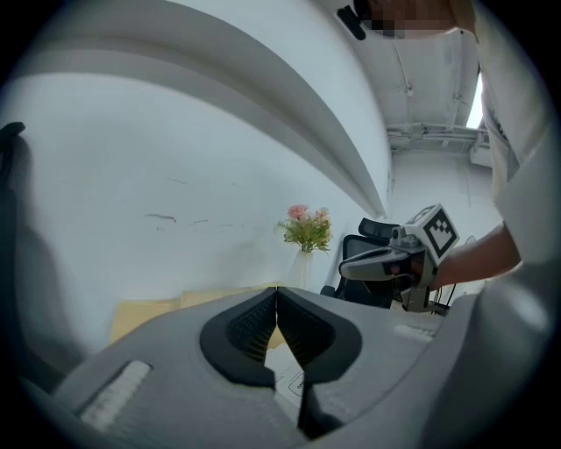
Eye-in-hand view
Question: Need depth of the point at column 391, row 203 from the camera. In inches, please.
Answer: 104.3in.

Question: what is distance between the point at column 381, row 173 and the point at column 238, row 126
In inches, please.
Answer: ~64.8in

Question: If I drew a straight line from the point at column 171, row 191 to the point at column 368, row 174, how long would it be? In inches, please.
Answer: About 45.4in.

Question: how far the point at column 391, row 203 from the point at column 349, row 305
In inches, please.
Answer: Looks like 147.3in.

Question: Could you check which is nearer to the camera, the point at column 211, row 286 or the point at column 349, row 305?
Answer: Looks like the point at column 349, row 305.

Question: Find the distance between the point at column 171, row 191 and the camera. In inches, please.
Answer: Close to 10.9in.

